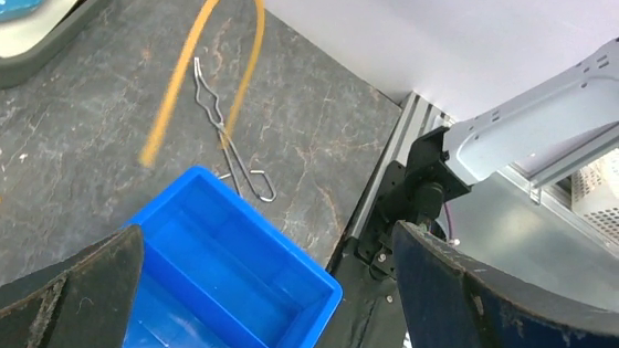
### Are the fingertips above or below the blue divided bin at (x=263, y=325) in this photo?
above

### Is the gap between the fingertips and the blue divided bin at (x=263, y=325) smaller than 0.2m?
no

